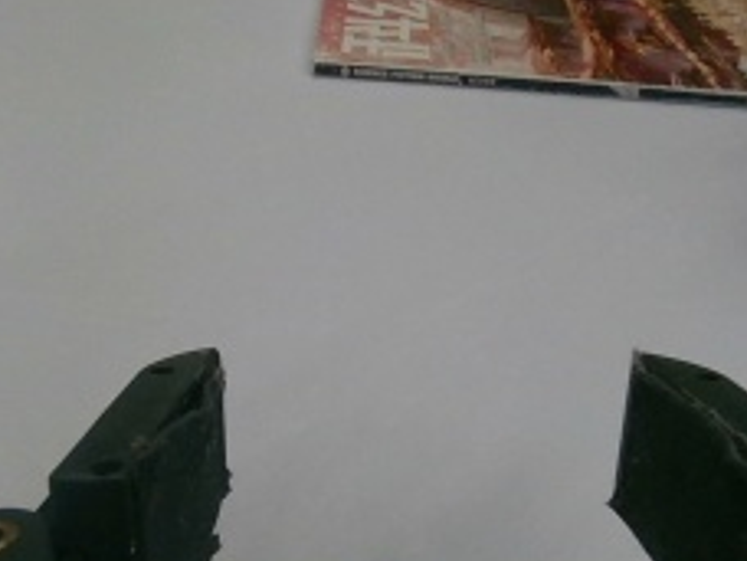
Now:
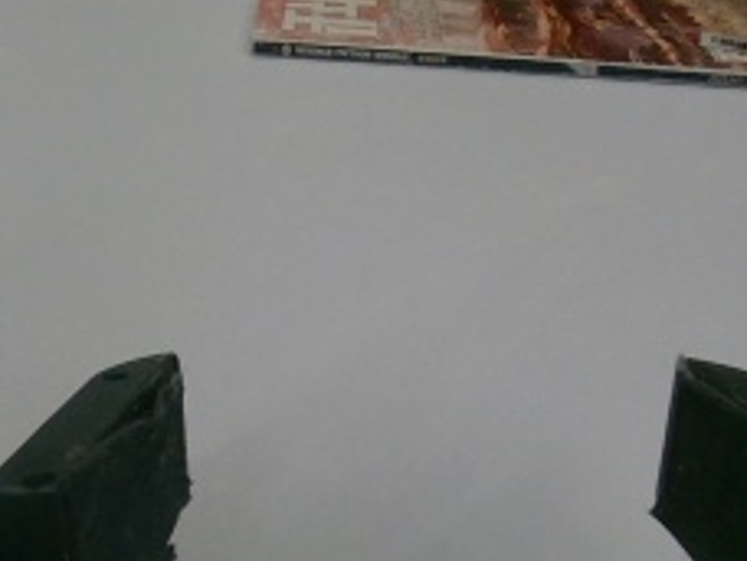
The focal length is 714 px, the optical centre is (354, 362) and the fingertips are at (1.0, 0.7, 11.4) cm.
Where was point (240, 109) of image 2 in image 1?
[303, 128]
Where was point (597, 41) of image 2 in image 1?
[639, 64]
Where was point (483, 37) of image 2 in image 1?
[530, 60]
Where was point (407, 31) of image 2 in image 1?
[458, 54]
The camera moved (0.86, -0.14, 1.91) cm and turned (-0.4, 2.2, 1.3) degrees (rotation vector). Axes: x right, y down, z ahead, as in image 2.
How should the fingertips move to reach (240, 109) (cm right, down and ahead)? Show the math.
In image 1: (303, 128)
Lens distortion: small
Corrected for the turn = (303, 128) rotated by (0.4, -2.2, -1.3) degrees = (270, 123)
Parallax in x = 270 - 240 = 30 px
Pixels from centre = 270 - 354 = -84 px
Depth = (focal length * move right - pixels from centre * move ahead) / parallax = (714 * 0.86 - (-84) * 1.91) / 30 = (614.04 - (-160.44)) / 30 = 774.48 / 30 = 25.8 cm
Right of the camera = (x - centre x) * depth / focal length = (240 - 354) * 25.8 / 714 = -4.1 cm
Down from the camera = (y - centre y) * depth / focal length = (109 - 362) * 25.8 / 714 = -9.1 cm
From the fingertips = (right, down, depth) - fingertips = (-4.1, -9.1, 25.8) - (1.0, 0.7, 11.4) = (-5.1, -9.8, 14.4) cm
Between the fingers? no
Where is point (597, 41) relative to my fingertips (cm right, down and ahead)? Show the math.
In image 1: (639, 64)
Lens distortion: small
Corrected for the turn = (639, 64) rotated by (0.4, -2.2, -1.3) degrees = (602, 56)
Parallax in y = 56 - 41 = 15 px
Pixels from centre = 56 - 362 = -306 px
Depth = (focal length * move down - pixels from centre * move ahead) / parallax = (714 * (-0.14) - (-306) * 1.91) / 15 = (-99.96 - (-584.46)) / 15 = 484.5 / 15 = 32.3 cm
Right of the camera = (x - centre x) * depth / focal length = (597 - 354) * 32.3 / 714 = 11.0 cm
Down from the camera = (y - centre y) * depth / focal length = (41 - 362) * 32.3 / 714 = -14.5 cm
From the fingertips = (right, down, depth) - fingertips = (11.0, -14.5, 32.3) - (1.0, 0.7, 11.4) = (10.0, -15.2, 20.9) cm
Between the fingers? no
